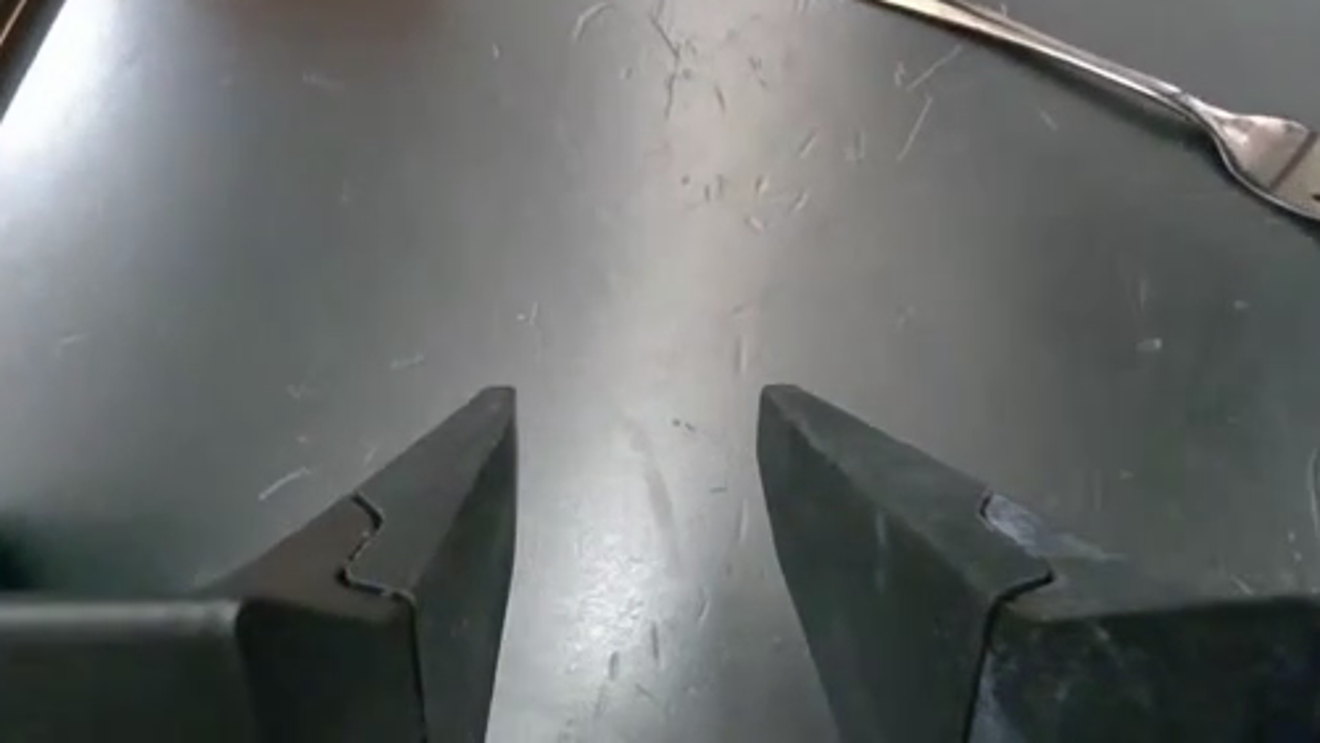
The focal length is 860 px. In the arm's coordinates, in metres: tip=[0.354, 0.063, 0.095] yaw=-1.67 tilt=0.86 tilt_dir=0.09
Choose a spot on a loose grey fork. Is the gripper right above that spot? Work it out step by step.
Loose grey fork: pixel (1105, 72)
Where the gripper would land: (705, 561)
Error right in the picture ≈ 0.115 m
Error up in the picture ≈ 0.118 m
Picture right, in the arm's axes = (cos(yaw), sin(yaw)) = (cos(-1.67), sin(-1.67)) = (-0.099, -0.995)
Picture up, in the arm's axes = (-sin(yaw), cos(yaw)) = (0.995, -0.099)
Move = error right · picture right + error up · picture up = 0.115 · (-0.099, -0.995) + 0.118 · (0.995, -0.099) = (0.106, -0.126) m
Goal = tip + move = (0.354, 0.063) + (0.106, -0.126) = (0.460, -0.063) m
Length of the move = √(0.106² + (-0.126)²) = 0.165 m
Lined up (within 0.02 m)? 0.165 ≥ 0.02, so no
